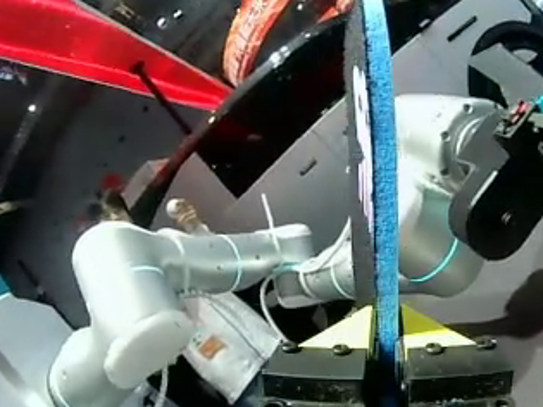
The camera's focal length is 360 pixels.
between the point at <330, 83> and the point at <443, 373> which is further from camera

The point at <330, 83>, it's more distant.

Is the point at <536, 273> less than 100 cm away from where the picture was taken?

yes

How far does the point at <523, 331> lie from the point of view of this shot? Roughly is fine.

The camera is 43 cm from the point at <523, 331>.

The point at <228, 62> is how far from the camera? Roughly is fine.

I'd estimate 621 cm.

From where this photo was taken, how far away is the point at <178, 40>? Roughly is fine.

612 cm.

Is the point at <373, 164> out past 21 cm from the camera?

no

